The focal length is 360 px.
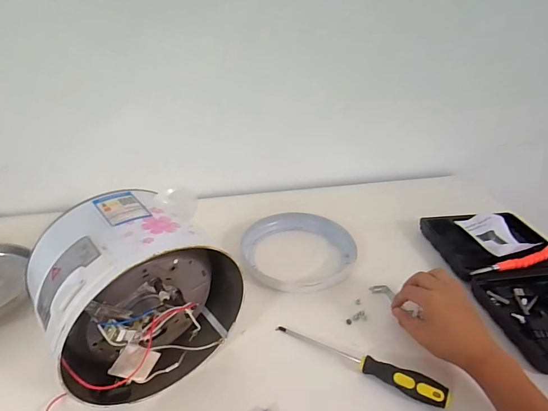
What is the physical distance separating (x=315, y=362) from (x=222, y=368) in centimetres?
12.3

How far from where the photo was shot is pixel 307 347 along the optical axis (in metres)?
0.493

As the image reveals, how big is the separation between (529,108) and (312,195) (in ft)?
2.844

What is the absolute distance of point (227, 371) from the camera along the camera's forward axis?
458mm

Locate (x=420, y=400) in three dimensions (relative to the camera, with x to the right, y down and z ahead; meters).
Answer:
(0.175, 0.234, 0.424)

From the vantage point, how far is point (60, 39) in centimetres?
102.5

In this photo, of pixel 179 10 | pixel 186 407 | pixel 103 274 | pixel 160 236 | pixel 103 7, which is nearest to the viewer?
pixel 103 274

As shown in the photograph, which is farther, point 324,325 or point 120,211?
point 324,325

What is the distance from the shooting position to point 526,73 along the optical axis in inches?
45.66

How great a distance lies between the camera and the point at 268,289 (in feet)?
1.873

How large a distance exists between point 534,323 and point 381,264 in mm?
229

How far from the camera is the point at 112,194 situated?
42.6cm

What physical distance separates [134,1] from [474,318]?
1192 mm

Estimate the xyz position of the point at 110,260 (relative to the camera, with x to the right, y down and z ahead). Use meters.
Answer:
(-0.153, 0.052, 0.332)

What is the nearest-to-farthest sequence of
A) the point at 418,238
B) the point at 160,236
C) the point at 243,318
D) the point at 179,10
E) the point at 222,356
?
1. the point at 160,236
2. the point at 222,356
3. the point at 243,318
4. the point at 418,238
5. the point at 179,10

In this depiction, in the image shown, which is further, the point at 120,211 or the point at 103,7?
the point at 103,7

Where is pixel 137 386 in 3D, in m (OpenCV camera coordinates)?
(-0.163, 0.215, 0.423)

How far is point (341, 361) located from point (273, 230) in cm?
29.3

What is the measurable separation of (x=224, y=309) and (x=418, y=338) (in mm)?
261

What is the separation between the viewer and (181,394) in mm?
431

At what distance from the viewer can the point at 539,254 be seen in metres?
0.597

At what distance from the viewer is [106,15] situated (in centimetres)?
105.7
